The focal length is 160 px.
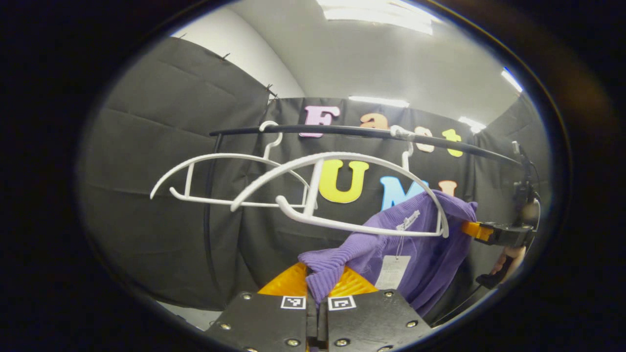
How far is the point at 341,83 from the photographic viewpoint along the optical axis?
246.3 centimetres

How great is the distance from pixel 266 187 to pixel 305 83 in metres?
2.783

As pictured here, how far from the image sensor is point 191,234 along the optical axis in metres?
0.645

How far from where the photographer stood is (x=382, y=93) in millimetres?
2457

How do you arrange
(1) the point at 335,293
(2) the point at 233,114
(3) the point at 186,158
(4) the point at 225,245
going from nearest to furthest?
(1) the point at 335,293
(3) the point at 186,158
(4) the point at 225,245
(2) the point at 233,114

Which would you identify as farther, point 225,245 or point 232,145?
point 232,145

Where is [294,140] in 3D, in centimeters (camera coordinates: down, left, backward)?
(-32.5, 14.3, -114.0)

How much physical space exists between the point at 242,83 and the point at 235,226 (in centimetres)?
126.1

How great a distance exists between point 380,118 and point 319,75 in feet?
6.822

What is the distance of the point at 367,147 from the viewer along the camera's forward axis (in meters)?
1.049

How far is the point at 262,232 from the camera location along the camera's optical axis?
3.070 feet

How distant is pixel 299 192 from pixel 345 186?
30.8 cm

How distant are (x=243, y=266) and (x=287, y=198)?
663mm

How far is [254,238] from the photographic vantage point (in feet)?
3.011

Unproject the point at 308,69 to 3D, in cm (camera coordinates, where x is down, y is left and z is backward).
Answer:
(-223.2, 8.5, -215.3)

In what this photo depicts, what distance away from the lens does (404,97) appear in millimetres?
2298

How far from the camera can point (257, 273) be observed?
86.1 cm

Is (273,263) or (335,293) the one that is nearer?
(335,293)

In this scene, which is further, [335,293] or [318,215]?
[318,215]

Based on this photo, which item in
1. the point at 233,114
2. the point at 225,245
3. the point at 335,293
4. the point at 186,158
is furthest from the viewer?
the point at 233,114

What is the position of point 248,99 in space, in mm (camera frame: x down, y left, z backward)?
(-746, 535, -1064)

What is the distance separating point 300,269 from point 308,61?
2.959 metres

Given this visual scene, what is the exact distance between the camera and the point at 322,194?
1015 millimetres
